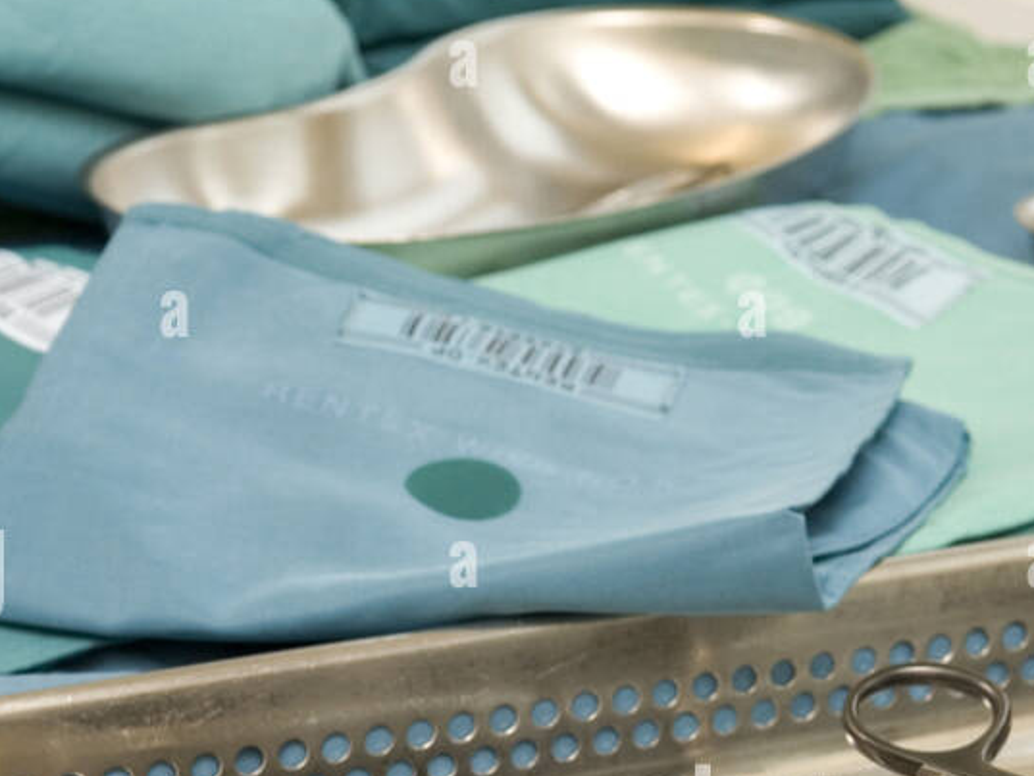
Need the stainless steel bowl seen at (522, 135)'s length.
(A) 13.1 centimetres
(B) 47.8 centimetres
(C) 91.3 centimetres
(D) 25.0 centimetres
(D) 25.0 centimetres
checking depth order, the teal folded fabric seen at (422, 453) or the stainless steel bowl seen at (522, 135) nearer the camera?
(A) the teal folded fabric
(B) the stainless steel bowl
(A) the teal folded fabric
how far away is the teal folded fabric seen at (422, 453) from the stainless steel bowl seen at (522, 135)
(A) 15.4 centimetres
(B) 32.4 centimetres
(B) 32.4 centimetres
